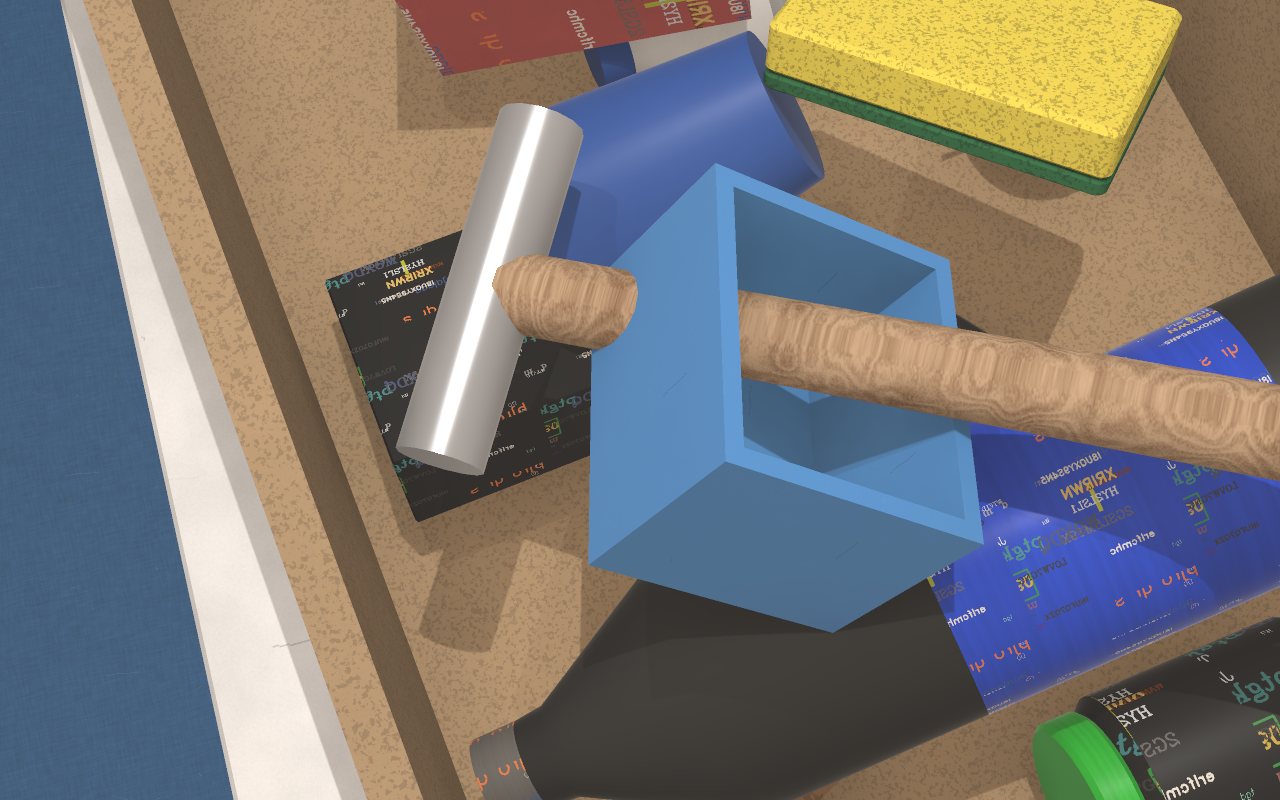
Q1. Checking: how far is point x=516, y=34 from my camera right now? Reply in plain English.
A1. It's 65.4 cm away.

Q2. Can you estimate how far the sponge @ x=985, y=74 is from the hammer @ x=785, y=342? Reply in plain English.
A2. roughly 11.5 cm

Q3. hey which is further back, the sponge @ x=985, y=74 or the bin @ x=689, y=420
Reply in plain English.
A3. The sponge is more distant.

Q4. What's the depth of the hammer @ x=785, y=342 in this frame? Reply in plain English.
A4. Roughly 48.1 cm from the viewpoint.

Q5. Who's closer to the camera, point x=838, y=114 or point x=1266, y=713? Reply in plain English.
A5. point x=1266, y=713

